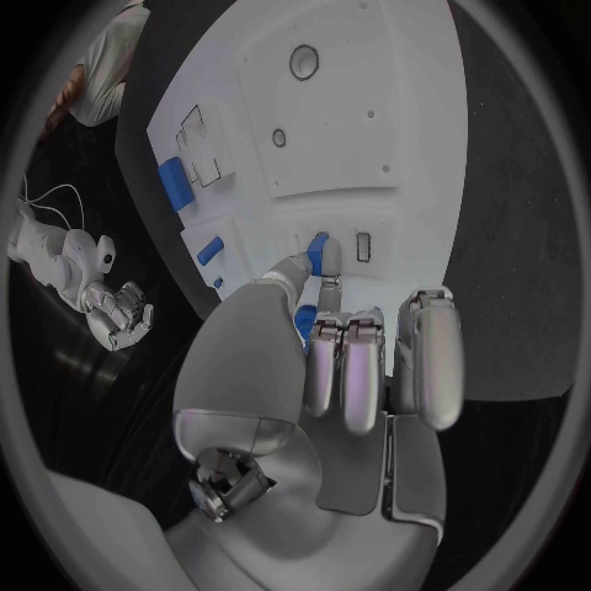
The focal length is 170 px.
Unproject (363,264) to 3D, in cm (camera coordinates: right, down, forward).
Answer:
(5.8, -2.3, 13.9)

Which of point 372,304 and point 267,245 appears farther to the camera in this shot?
point 267,245

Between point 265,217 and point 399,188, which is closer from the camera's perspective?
point 399,188

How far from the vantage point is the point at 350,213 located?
0.122 m

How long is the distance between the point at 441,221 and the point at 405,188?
0.034m

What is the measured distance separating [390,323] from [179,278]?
55.1 cm

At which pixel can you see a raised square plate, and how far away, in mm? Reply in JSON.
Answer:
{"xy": [323, 112], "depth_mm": 86}

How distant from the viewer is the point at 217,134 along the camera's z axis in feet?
0.408

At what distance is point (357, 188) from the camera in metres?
0.114

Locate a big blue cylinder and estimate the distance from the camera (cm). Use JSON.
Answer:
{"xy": [172, 185], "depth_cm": 16.9}

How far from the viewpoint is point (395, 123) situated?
2.83 inches

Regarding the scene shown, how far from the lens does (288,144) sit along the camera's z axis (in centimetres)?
11.0

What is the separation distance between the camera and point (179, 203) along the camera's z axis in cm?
18.4

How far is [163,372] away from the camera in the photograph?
2.684ft

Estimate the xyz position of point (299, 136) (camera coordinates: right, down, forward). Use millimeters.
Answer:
(2, -95, 102)

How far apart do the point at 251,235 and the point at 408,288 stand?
6.94 inches

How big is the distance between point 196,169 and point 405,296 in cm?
25.0

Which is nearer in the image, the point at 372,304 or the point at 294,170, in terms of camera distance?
the point at 294,170

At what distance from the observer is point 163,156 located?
0.590 ft

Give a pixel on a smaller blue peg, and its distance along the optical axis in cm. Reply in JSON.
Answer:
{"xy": [211, 251], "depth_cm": 19.4}
